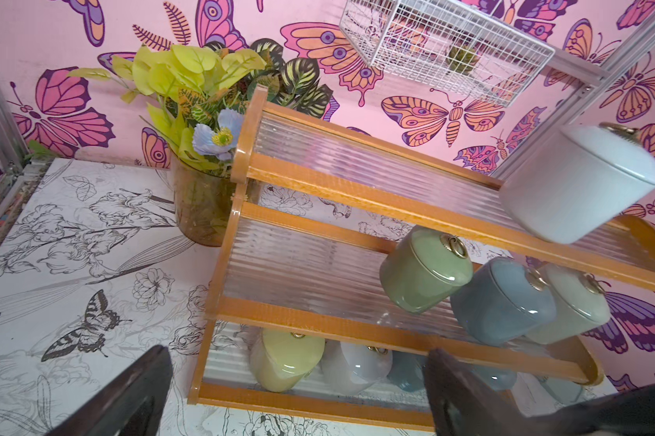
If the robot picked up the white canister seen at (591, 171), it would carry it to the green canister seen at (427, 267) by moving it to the left in the frame.
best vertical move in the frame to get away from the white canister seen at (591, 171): down
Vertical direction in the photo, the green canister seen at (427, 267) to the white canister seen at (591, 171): up.
